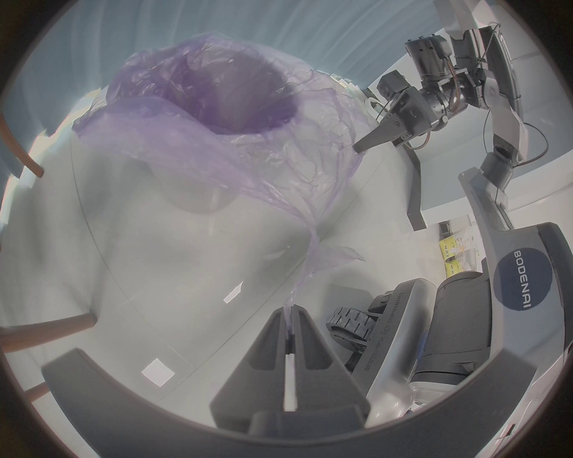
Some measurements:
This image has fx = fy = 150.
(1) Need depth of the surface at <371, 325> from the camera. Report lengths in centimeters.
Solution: 27.8
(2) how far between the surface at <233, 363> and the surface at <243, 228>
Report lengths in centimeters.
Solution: 28.4
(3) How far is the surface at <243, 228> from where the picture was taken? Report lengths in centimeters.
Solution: 33.3
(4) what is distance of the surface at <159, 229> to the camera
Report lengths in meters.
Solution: 0.250
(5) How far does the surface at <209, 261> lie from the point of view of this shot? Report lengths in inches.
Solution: 11.0
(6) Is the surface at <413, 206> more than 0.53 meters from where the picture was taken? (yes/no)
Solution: Yes
